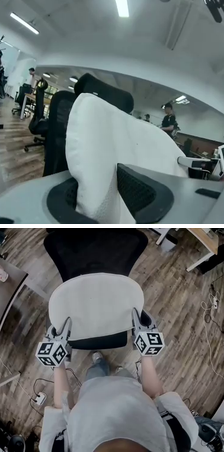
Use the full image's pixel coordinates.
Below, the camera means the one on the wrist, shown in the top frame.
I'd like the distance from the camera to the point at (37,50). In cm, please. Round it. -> ~310cm
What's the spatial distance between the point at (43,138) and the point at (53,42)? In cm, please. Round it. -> ~454cm
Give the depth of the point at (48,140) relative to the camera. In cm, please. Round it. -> ~34cm
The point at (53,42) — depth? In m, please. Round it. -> ~3.28m
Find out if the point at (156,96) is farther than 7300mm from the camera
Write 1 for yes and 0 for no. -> 0
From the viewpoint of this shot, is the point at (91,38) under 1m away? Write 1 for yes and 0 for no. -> 0
